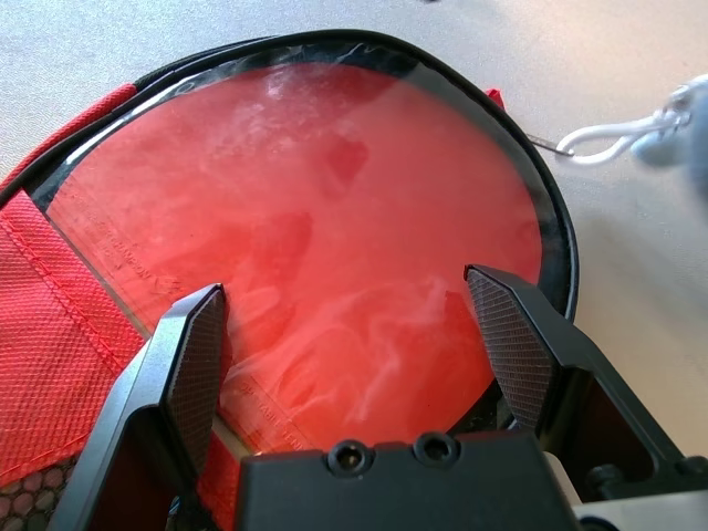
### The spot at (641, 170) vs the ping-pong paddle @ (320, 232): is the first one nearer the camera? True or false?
False.

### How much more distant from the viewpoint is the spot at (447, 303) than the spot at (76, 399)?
About 3.0 centimetres.

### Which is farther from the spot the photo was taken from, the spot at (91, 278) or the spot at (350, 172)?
The spot at (350, 172).

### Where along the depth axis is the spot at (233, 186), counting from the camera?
About 14.3 centimetres.

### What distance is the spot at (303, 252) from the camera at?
About 13.7 centimetres.

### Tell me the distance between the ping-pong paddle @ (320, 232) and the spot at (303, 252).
About 0.9 centimetres.

